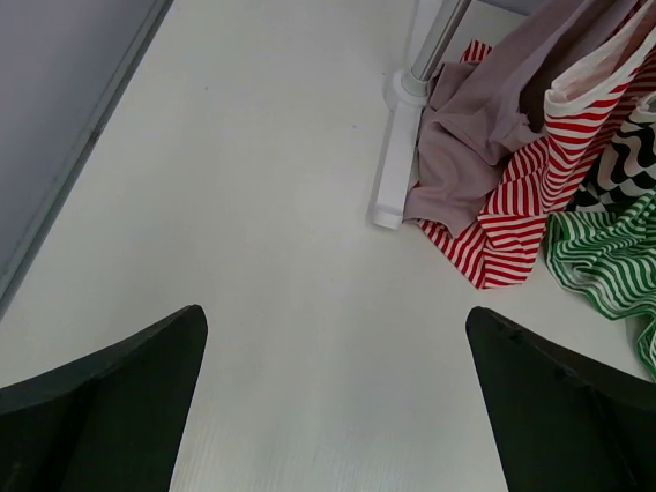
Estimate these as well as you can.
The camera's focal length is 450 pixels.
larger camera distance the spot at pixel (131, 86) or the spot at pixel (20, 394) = spot at pixel (131, 86)
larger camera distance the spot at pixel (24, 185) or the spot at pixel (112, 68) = spot at pixel (112, 68)
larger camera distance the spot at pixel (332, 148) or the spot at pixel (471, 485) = spot at pixel (332, 148)
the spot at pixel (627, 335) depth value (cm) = 46
